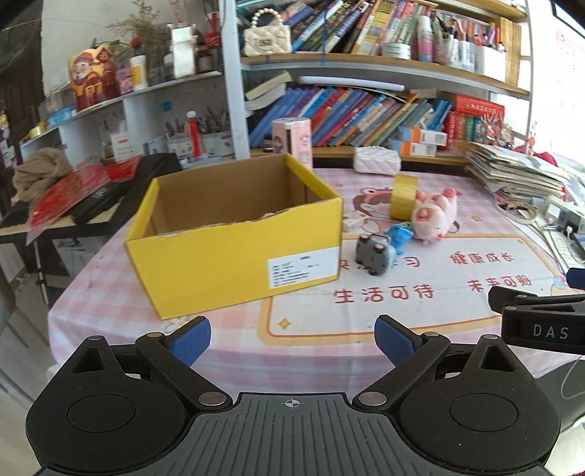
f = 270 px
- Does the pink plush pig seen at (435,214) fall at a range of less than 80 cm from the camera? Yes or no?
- Yes.
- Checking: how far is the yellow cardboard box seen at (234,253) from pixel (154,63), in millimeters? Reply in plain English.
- The segment joining the yellow cardboard box seen at (234,253) and pixel (154,63) has a length of 847 mm.
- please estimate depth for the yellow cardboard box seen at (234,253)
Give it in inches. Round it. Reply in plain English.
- The yellow cardboard box seen at (234,253) lies at roughly 11 in from the camera.
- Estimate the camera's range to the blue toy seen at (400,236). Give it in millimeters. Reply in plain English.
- Relative to the camera, the blue toy seen at (400,236) sits at a depth of 378 mm.
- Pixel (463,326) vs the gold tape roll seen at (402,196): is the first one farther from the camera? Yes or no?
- No.
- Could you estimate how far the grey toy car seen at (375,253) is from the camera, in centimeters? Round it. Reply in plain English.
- Looking through the camera, the grey toy car seen at (375,253) is about 35 cm away.
